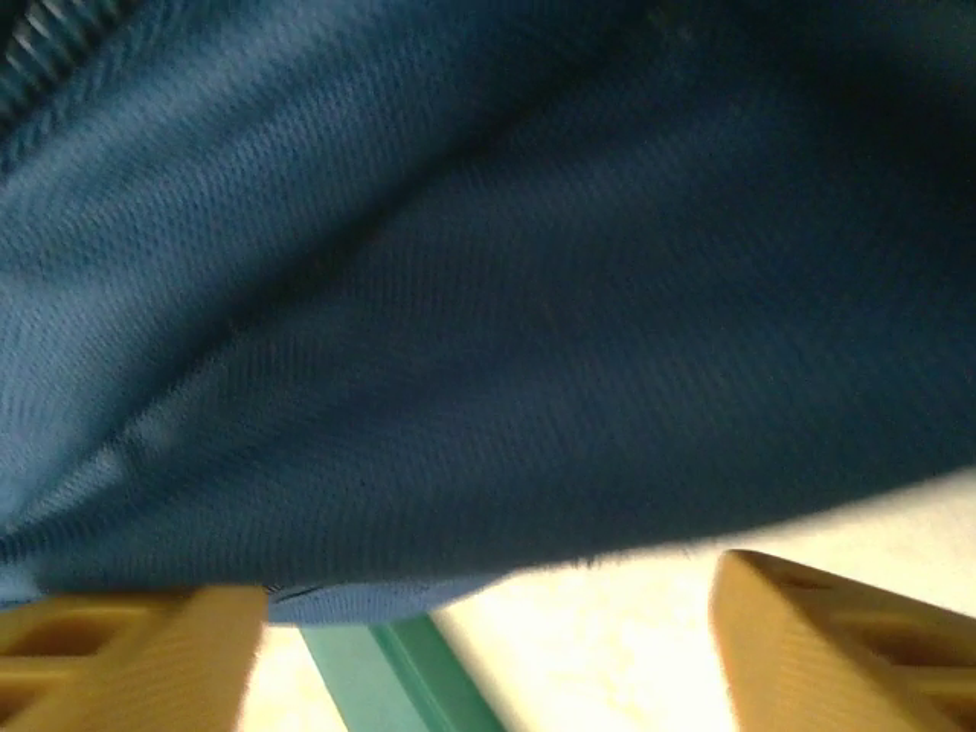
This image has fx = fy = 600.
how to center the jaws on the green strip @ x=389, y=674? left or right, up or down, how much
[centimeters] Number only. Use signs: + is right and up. -4, -16
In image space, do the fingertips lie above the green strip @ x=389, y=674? yes
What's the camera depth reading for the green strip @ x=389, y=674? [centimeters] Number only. 26
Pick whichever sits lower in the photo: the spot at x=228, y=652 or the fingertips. the spot at x=228, y=652
